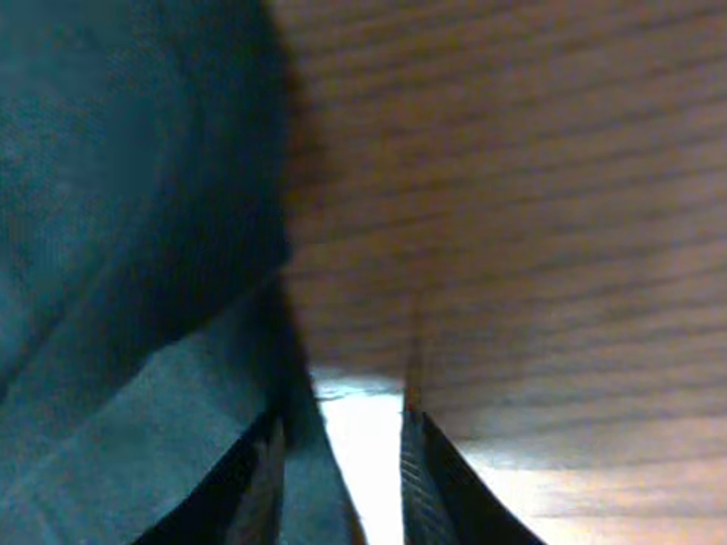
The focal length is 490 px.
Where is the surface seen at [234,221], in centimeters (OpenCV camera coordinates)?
(-2.1, -0.8, 7.9)

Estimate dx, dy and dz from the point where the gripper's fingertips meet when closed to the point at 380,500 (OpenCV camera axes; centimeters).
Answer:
(0.8, 1.2, 0.5)

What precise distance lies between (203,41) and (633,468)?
104 mm

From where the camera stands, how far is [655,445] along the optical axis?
0.090 metres

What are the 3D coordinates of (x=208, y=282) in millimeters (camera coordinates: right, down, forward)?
(-26, 2, 82)

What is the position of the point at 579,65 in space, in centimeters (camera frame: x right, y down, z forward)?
(3.0, -2.9, 6.9)

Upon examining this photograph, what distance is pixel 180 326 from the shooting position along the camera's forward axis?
0.086 meters

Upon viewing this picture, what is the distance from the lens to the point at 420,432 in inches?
3.27

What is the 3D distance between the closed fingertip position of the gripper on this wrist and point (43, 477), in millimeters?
65

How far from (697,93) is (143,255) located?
8.7 centimetres

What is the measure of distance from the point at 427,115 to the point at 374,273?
0.026 m

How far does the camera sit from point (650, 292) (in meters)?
0.080

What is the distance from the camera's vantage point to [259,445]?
7.6 centimetres

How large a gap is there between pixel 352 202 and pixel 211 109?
1.01 inches

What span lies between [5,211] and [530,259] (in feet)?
0.294

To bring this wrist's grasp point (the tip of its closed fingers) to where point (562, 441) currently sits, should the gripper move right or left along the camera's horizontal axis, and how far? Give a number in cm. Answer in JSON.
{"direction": "right", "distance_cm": 4.1}

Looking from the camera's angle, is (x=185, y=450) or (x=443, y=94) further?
(x=185, y=450)

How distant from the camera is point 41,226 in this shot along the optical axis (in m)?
0.083

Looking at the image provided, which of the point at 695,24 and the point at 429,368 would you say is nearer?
the point at 695,24

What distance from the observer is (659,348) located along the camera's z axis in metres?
0.084

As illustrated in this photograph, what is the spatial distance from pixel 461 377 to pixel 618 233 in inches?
1.38

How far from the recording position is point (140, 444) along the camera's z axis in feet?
0.317

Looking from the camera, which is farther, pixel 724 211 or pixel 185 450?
pixel 185 450

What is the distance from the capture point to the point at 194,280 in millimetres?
82
